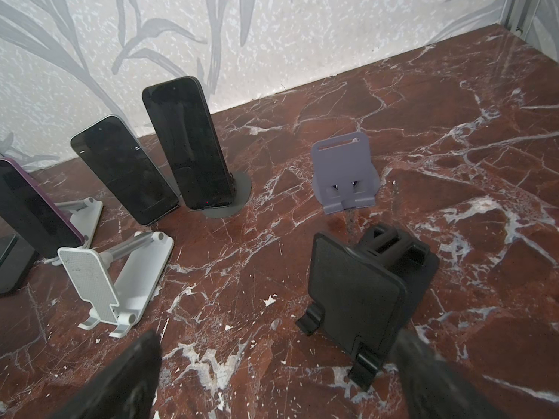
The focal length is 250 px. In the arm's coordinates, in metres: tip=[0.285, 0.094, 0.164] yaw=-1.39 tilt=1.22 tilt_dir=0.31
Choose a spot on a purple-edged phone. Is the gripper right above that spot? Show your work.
Purple-edged phone: at (21, 205)
Going straight down, the gripper lands at: (335, 395)
Offset right in the image ≈ -0.388 m
Offset up in the image ≈ 0.210 m
Image right, in the arm's axes = (cos(yaw), sin(yaw)) = (cos(-1.39), sin(-1.39)) = (0.180, -0.984)
Image up, in the arm's axes = (-sin(yaw), cos(yaw)) = (0.984, 0.180)
Move = offset right * image right + offset up * image up = -0.388 * (0.180, -0.984) + 0.210 * (0.984, 0.180) = (0.137, 0.420) m
New position = tip + move = (0.285, 0.094) + (0.137, 0.420) = (0.422, 0.514) m
Length of the move = sqrt(0.137^2 + 0.420^2) = 0.442 m
Lined up (within 0.02 m)? 0.442 >= 0.02, so no
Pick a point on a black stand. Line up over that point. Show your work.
Black stand: at (353, 294)
Going straight down, the gripper lands at: (335, 395)
Offset right in the image ≈ 0.032 m
Offset up in the image ≈ 0.045 m
Image right, in the arm's axes = (cos(yaw), sin(yaw)) = (cos(-1.39), sin(-1.39)) = (0.180, -0.984)
Image up, in the arm's axes = (-sin(yaw), cos(yaw)) = (0.984, 0.180)
Move = offset right * image right + offset up * image up = 0.032 * (0.180, -0.984) + 0.045 * (0.984, 0.180) = (0.050, -0.023) m
New position = tip + move = (0.285, 0.094) + (0.050, -0.023) = (0.335, 0.071) m
Length of the move = sqrt(0.050^2 + (-0.023)^2) = 0.055 m
Lined up to begin with (within 0.02 m)? 0.055 >= 0.02, so no
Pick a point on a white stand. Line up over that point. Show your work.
White stand: at (106, 282)
Going straight down, the gripper lands at: (335, 395)
Offset right in the image ≈ -0.213 m
Offset up in the image ≈ 0.093 m
Image right, in the arm's axes = (cos(yaw), sin(yaw)) = (cos(-1.39), sin(-1.39)) = (0.180, -0.984)
Image up, in the arm's axes = (-sin(yaw), cos(yaw)) = (0.984, 0.180)
Move = offset right * image right + offset up * image up = -0.213 * (0.180, -0.984) + 0.093 * (0.984, 0.180) = (0.053, 0.226) m
New position = tip + move = (0.285, 0.094) + (0.053, 0.226) = (0.338, 0.320) m
Length of the move = sqrt(0.053^2 + 0.226^2) = 0.232 m
Lined up to begin with (within 0.02 m)? 0.232 >= 0.02, so no
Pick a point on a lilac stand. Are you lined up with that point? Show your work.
Lilac stand: at (345, 174)
Going straight down, the gripper lands at: (335, 395)
Offset right in the image ≈ 0.049 m
Offset up in the image ≈ 0.174 m
Image right, in the arm's axes = (cos(yaw), sin(yaw)) = (cos(-1.39), sin(-1.39)) = (0.180, -0.984)
Image up, in the arm's axes = (-sin(yaw), cos(yaw)) = (0.984, 0.180)
Move = offset right * image right + offset up * image up = 0.049 * (0.180, -0.984) + 0.174 * (0.984, 0.180) = (0.180, -0.017) m
New position = tip + move = (0.285, 0.094) + (0.180, -0.017) = (0.465, 0.077) m
Length of the move = sqrt(0.180^2 + (-0.017)^2) = 0.181 m
Lined up (within 0.02 m)? 0.181 >= 0.02, so no
